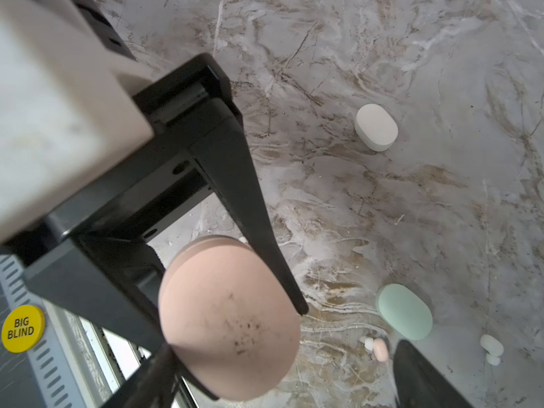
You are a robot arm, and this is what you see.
**Going by the photo, to move the white earbud at [491, 346] to where the mint case at [404, 311] is, would you go right or left?**
left

**In the camera view, which horizontal direction from the white case at [376, 126] is the gripper in?**
left

**As pictured, is the pale pink earbud at [380, 349] to the left or the right of the gripper fingers?**
right

**The mint case at [404, 311] remains still. In the picture, must the white case at [376, 126] travel down or up to get to it?**
down

**In the displayed image, does the white case at [376, 126] lie down or up relative to the pale pink earbud at [380, 349]?**
up

